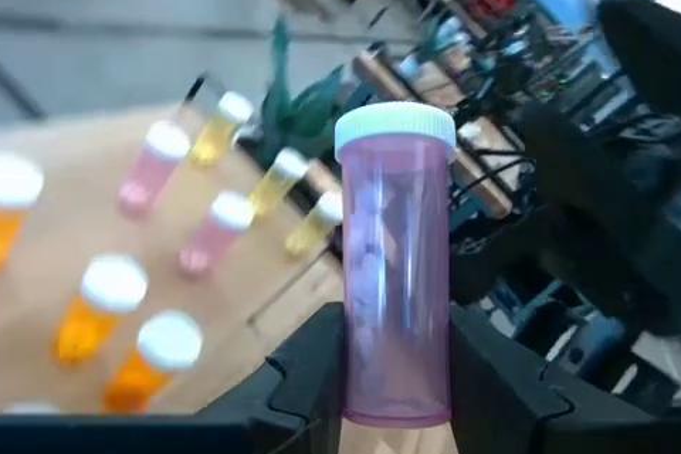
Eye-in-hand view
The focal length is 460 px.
What's the pink medicine bottle at column 393, row 135's width, in mm? No need to be exact.
roughly 23 mm
So how long's the pink medicine bottle at column 393, row 135, in mm? No need to be exact.
roughly 70 mm
Work out how far the white cap at column 3, row 178 is from the pink medicine bottle at column 393, row 135. I need it in mm. No need to be exact.
roughly 200 mm
